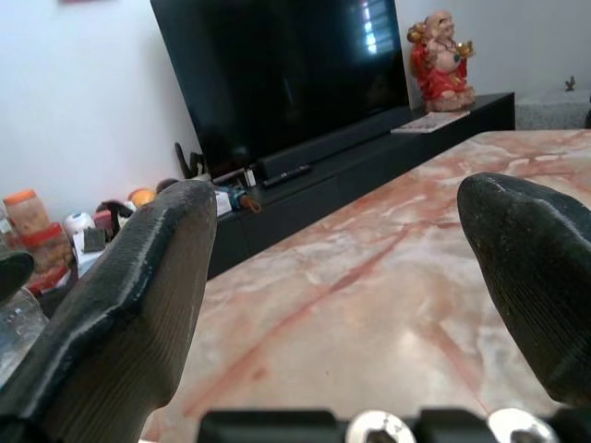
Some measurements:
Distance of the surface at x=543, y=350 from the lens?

71 mm

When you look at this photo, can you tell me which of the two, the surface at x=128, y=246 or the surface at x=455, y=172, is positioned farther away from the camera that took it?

the surface at x=455, y=172

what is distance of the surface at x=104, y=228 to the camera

1010 mm

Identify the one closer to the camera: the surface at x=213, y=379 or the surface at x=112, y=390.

the surface at x=112, y=390

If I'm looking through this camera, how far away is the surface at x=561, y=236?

63 mm

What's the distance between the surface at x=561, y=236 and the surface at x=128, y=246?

74 mm

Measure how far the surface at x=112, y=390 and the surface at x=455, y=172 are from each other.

590 mm

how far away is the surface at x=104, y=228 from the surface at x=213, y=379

847 mm

